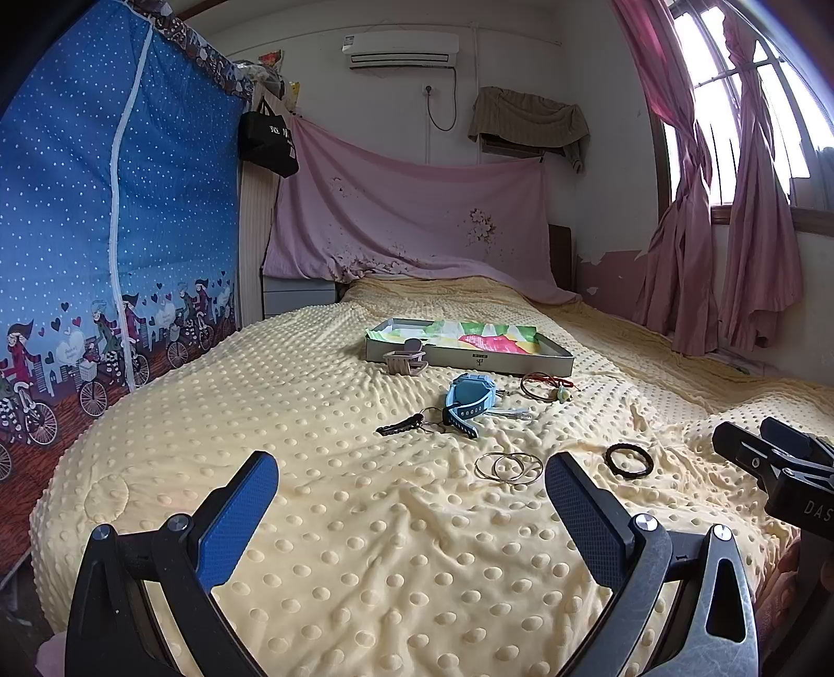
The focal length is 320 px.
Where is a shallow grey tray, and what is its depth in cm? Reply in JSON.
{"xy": [554, 360], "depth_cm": 48.0}
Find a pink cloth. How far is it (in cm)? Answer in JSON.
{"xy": [357, 212], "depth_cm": 172.8}
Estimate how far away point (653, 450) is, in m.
0.27
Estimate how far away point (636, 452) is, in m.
0.28
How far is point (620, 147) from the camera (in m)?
1.20
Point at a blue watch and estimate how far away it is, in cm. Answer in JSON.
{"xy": [473, 393], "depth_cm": 39.2}
